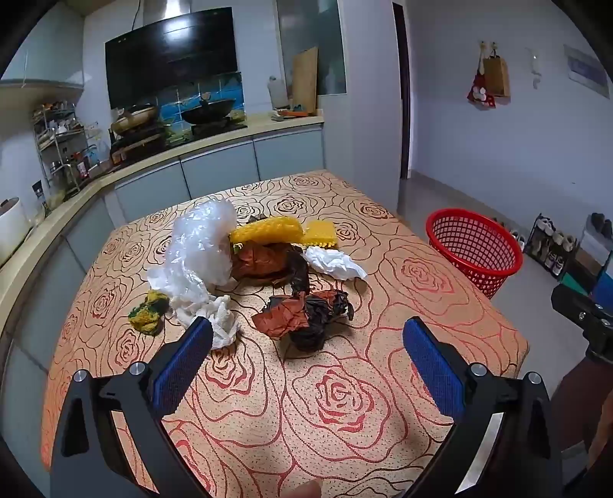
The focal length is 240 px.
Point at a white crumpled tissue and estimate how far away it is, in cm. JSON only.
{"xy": [333, 263], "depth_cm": 28.7}
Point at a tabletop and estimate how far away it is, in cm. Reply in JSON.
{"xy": [382, 383], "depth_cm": 18.3}
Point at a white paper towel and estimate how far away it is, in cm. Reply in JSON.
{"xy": [222, 322], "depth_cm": 21.5}
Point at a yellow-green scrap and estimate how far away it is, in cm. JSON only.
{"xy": [148, 312], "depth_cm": 23.5}
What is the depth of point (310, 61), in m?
0.94
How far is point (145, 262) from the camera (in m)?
0.37
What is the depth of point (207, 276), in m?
0.23
